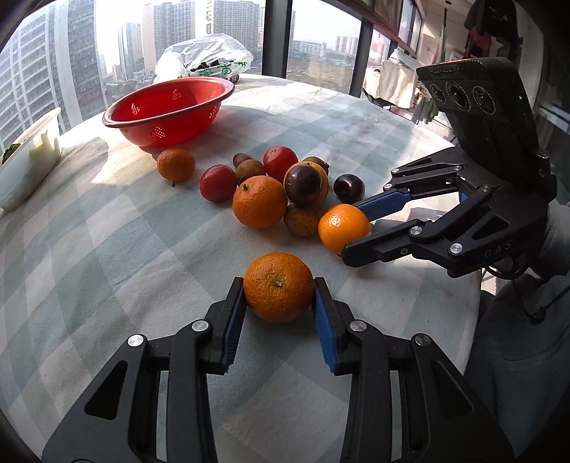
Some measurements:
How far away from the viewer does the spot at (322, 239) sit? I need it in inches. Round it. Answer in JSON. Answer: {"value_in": 6}
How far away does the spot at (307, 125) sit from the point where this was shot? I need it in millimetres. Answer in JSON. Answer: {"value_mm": 296}
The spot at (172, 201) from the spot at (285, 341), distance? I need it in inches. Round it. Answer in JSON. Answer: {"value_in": 6}
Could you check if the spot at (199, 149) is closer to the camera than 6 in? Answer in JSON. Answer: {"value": false}
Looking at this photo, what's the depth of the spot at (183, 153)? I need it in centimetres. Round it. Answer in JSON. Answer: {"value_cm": 18}
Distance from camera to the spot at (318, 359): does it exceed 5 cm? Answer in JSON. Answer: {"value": true}
